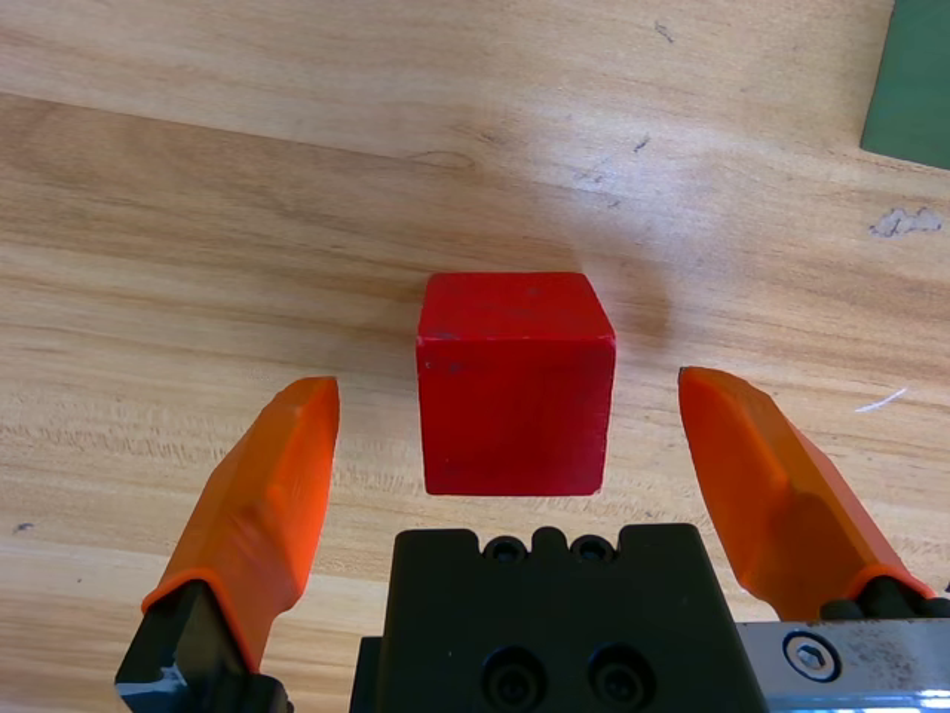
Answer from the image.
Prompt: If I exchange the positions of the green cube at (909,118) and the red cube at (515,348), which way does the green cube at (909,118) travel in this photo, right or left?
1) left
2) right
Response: 1) left

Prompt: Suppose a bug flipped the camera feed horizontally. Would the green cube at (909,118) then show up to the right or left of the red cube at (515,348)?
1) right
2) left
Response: 2) left

